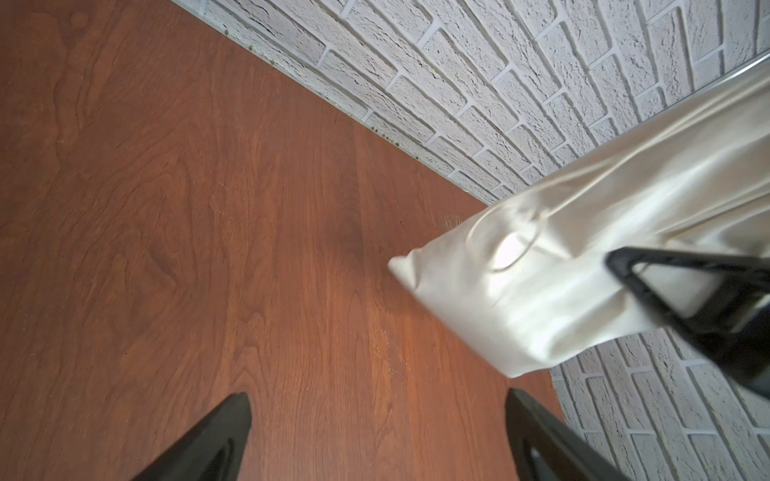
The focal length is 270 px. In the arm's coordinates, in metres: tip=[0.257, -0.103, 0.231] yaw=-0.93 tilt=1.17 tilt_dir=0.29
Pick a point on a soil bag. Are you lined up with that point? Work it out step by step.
Soil bag: pixel (542, 299)
Where the gripper would land if it went straight down: (223, 421)
Error right in the image ≈ 0.171 m
Error up in the image ≈ 0.078 m
Image right, in the arm's axes = (cos(yaw), sin(yaw)) = (cos(-0.93), sin(-0.93)) = (0.598, -0.802)
Image up, in the arm's axes = (-sin(yaw), cos(yaw)) = (0.802, 0.598)
Move = error right · image right + error up · image up = 0.171 · (0.598, -0.802) + 0.078 · (0.802, 0.598) = (0.165, -0.090) m
New position = tip + move = (0.257, -0.103) + (0.165, -0.090) = (0.422, -0.193) m
Distance to move = √(0.165² + (-0.090)²) = 0.188 m
Lined up (within 0.02 m)? 0.188 ≥ 0.02, so no
